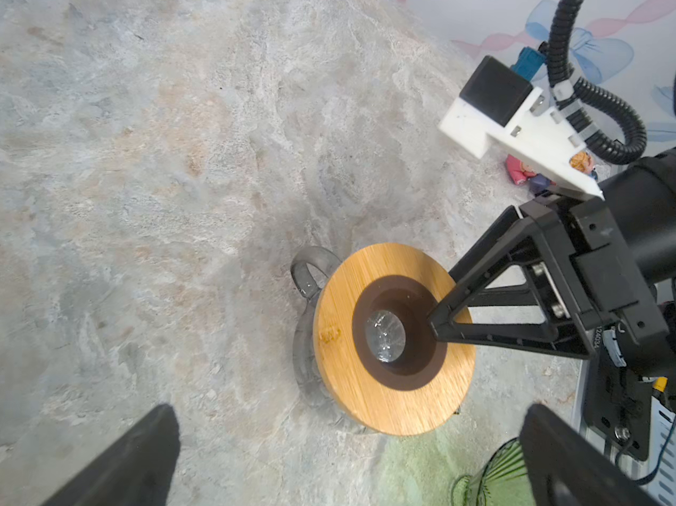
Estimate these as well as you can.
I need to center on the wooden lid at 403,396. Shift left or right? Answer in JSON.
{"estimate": "right"}
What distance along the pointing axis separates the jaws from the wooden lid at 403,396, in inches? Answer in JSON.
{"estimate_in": 2.8}
